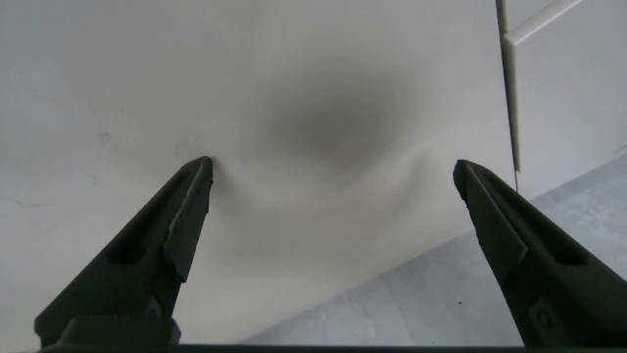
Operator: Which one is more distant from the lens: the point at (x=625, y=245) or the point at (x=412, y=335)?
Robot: Measured from the camera, the farther of the point at (x=625, y=245) and the point at (x=412, y=335) is the point at (x=412, y=335).
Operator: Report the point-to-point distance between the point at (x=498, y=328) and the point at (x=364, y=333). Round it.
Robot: The point at (x=364, y=333) lies at a distance from the point at (x=498, y=328) of about 24 centimetres.
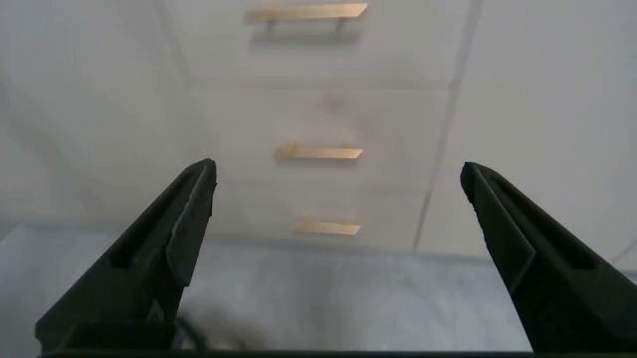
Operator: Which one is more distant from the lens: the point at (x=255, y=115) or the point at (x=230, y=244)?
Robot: Measured from the camera, the farther of the point at (x=255, y=115) and the point at (x=230, y=244) is the point at (x=230, y=244).
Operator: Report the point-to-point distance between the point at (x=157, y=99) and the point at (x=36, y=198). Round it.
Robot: The point at (x=36, y=198) lies at a distance from the point at (x=157, y=99) of about 63 centimetres.
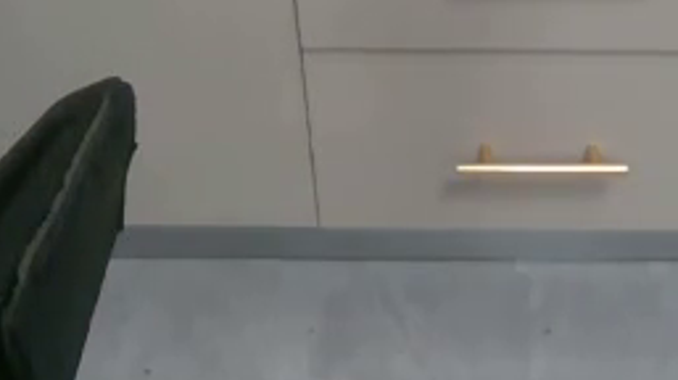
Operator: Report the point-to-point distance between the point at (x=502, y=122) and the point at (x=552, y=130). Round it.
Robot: The point at (x=552, y=130) lies at a distance from the point at (x=502, y=122) of about 5 centimetres.
